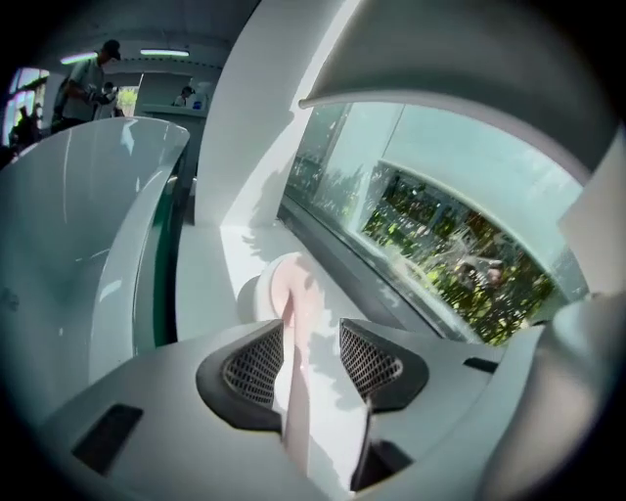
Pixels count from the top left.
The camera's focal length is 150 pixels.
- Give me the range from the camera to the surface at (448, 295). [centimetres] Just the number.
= 39.4
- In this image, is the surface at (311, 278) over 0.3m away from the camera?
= no
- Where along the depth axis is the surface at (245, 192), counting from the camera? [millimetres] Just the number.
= 308
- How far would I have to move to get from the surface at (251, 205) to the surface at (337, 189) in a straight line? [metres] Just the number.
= 0.379
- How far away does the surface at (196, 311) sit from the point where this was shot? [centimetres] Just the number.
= 15.7
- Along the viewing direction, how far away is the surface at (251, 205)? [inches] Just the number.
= 13.3
